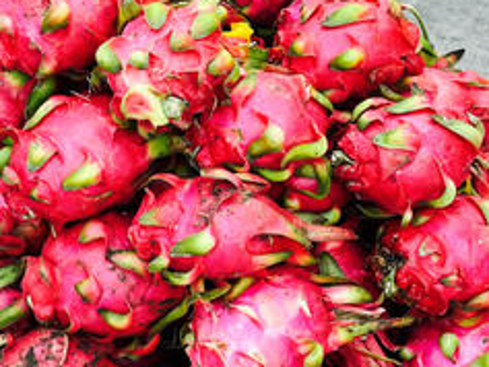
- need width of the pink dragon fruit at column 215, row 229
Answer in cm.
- Approximately 8.4 cm.
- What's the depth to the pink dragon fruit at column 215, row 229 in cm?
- 100.8 cm, roughly.
